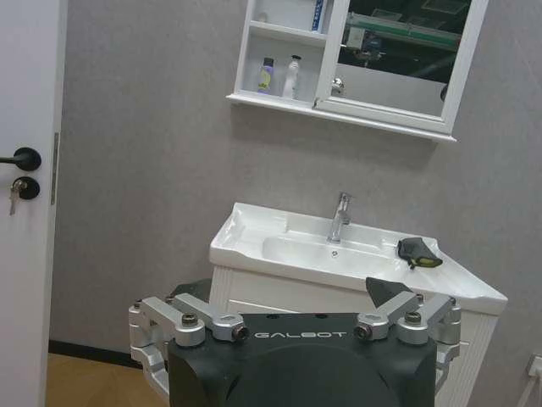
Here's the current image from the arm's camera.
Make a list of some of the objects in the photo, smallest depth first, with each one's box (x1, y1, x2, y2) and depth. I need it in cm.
white door: [0, 0, 67, 407], 69.0 cm
black door handle: [0, 148, 41, 171], 72.0 cm
silver key: [9, 180, 27, 216], 73.1 cm
white vanity cabinet: [210, 204, 507, 407], 85.7 cm
white vanity cabinet: [228, 0, 488, 142], 112.1 cm
white bathroom sink: [210, 204, 507, 315], 112.9 cm
purple bottle: [257, 58, 274, 94], 113.4 cm
white door: [315, 0, 489, 138], 113.9 cm
white bottle: [282, 55, 301, 99], 115.0 cm
silver faucet: [327, 192, 352, 243], 121.4 cm

